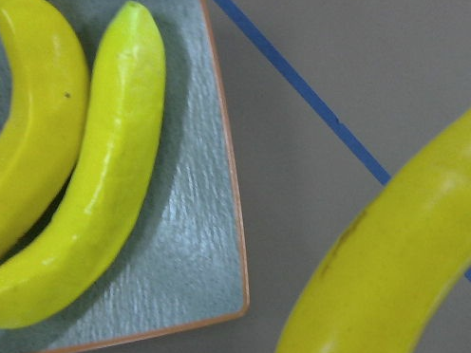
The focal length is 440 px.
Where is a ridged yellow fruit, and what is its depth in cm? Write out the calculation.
Position in the image: (43, 279)
Opposite edges: (23, 325), (161, 42)
Size in the image = sqrt((161 - 23)^2 + (325 - 42)^2) = 315 px
Actual size ≈ 17.4 cm
Depth = focal length * actual size / size in the image = 440 * 17.4 / 315 = 24.3 cm
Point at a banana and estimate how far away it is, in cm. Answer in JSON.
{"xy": [361, 313], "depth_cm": 12.7}
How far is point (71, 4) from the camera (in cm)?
25.6
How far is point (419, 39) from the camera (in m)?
0.360
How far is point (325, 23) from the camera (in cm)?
34.4
